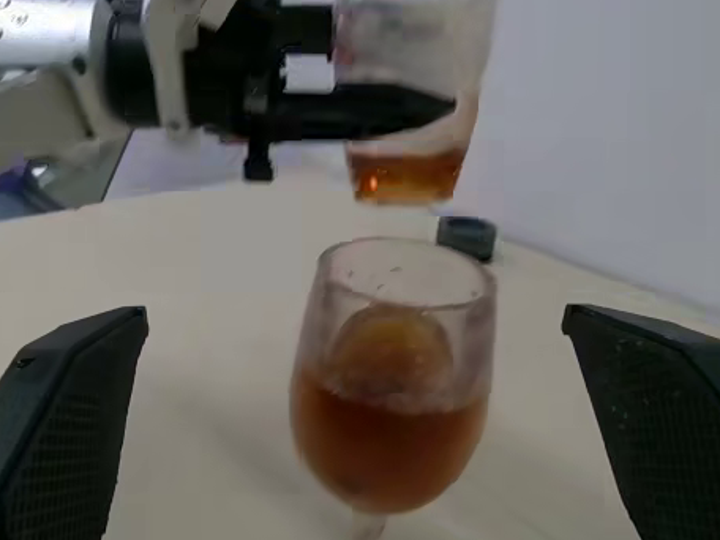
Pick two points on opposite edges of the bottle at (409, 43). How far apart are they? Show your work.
Physical size: about 6.0 cm
Endpoints: (336, 40), (489, 48)
Size in pixels = sqrt((489 - 336)^2 + (48 - 40)^2) = 153 px
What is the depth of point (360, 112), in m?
0.247
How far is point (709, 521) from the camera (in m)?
0.069
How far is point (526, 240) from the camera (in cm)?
74.7
